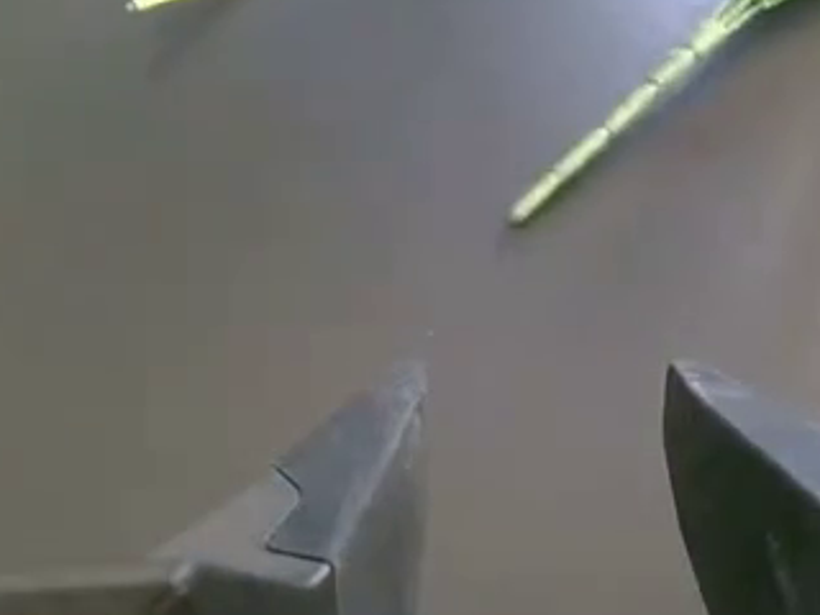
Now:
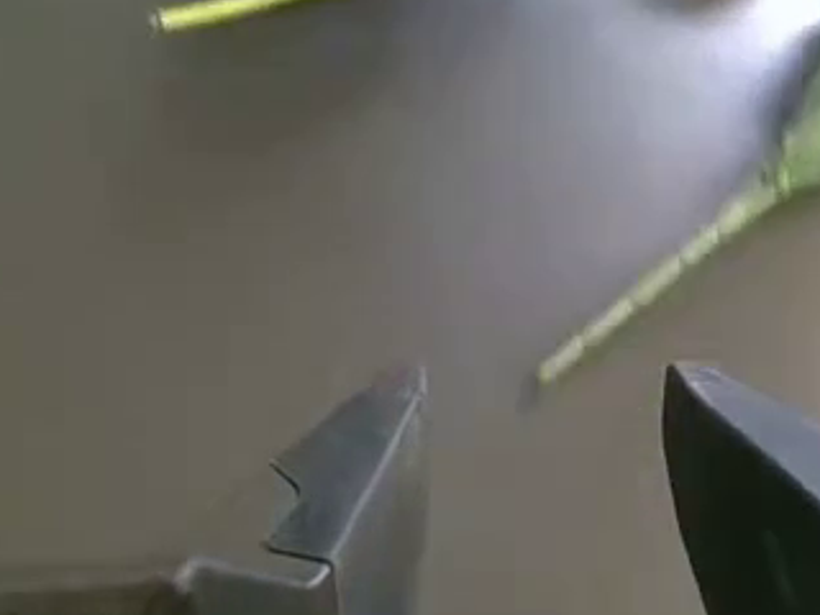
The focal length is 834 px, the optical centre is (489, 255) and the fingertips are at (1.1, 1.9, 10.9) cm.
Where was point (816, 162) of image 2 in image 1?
out of view
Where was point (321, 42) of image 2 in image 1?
out of view
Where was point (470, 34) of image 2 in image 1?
out of view
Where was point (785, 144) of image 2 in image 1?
out of view
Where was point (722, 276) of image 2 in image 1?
[704, 91]
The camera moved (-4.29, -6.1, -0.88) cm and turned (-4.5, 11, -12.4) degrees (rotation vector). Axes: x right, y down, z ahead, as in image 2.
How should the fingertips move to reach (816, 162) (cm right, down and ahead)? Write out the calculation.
Same point in image 1: out of view, so can't triangulate
Depth by eye: about 26.9 cm
Right of the camera = (x - centre x) * depth / focal length = (816 - 489) * 26.9 / 834 = 10.5 cm
Down from the camera = (y - centre y) * depth / focal length = (162 - 255) * 26.9 / 834 = -3.0 cm
From the fingertips = (right, down, depth) - fingertips = (10.5, -3.0, 26.9) - (1.1, 1.9, 10.9) = (9.4, -4.9, 16.0) cm
Between the fingers? no
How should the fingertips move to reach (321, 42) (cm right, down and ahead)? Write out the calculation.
Same point in image 1: out of view, so can't triangulate
Depth by eye: about 26.9 cm
Right of the camera = (x - centre x) * depth / focal length = (321 - 489) * 26.9 / 834 = -5.4 cm
Down from the camera = (y - centre y) * depth / focal length = (42 - 255) * 26.9 / 834 = -6.9 cm
From the fingertips = (right, down, depth) - fingertips = (-5.4, -6.9, 26.9) - (1.1, 1.9, 10.9) = (-6.5, -8.8, 16.0) cm
Between the fingers? no
